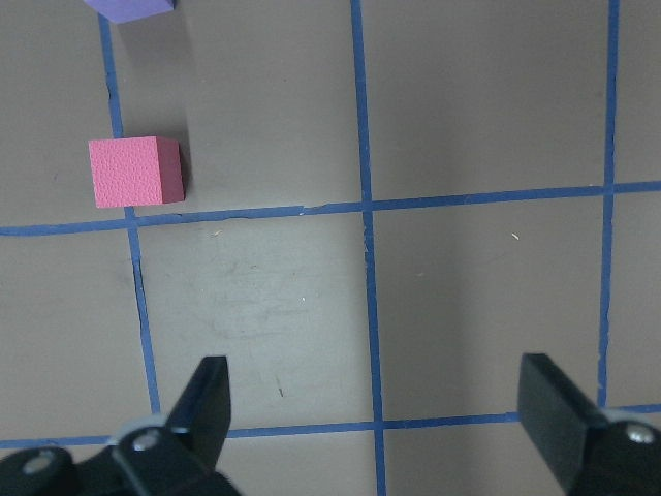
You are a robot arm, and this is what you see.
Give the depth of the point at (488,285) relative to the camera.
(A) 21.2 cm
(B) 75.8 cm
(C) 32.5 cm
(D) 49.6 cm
D
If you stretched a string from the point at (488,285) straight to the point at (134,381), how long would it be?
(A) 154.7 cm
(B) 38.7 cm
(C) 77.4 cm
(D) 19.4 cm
B
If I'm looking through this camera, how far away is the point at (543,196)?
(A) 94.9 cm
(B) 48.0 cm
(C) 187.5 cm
B
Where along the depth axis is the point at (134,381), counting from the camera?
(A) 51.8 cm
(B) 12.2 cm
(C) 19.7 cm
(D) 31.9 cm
A
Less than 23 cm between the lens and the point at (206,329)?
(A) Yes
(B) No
B
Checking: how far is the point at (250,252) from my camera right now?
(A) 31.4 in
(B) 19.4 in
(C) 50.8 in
B
